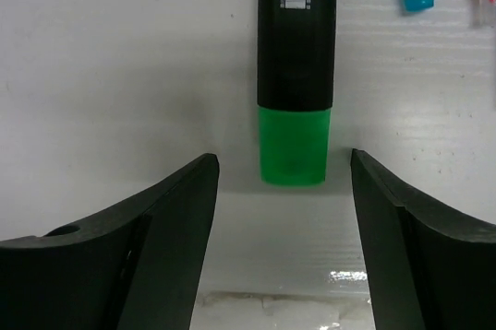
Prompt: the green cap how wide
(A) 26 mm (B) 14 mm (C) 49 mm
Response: A

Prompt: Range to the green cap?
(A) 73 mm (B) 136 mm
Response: B

